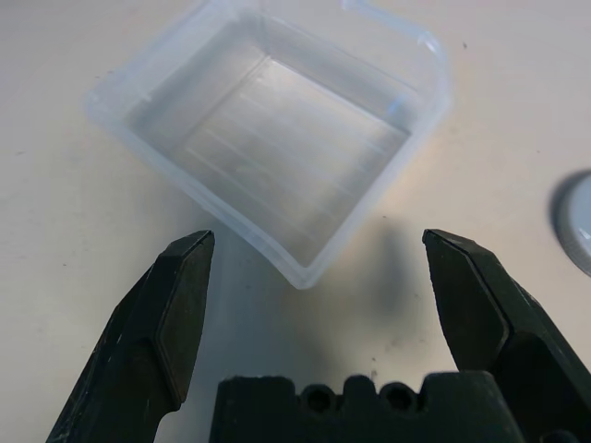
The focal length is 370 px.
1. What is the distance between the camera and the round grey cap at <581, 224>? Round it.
Along the camera's viewing axis, the round grey cap at <581, 224> is 15 centimeters out.
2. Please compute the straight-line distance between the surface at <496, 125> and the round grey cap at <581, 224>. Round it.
The surface at <496, 125> and the round grey cap at <581, 224> are 6 centimeters apart.
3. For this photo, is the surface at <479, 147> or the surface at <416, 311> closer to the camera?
Comparing how far the surface at <479, 147> and the surface at <416, 311> are from the camera, the nearer is the surface at <416, 311>.
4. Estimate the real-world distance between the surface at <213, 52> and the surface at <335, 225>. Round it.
The actual distance between the surface at <213, 52> and the surface at <335, 225> is close to 13 centimeters.
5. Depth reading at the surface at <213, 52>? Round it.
In camera coordinates, the surface at <213, 52> has a depth of 22 centimeters.
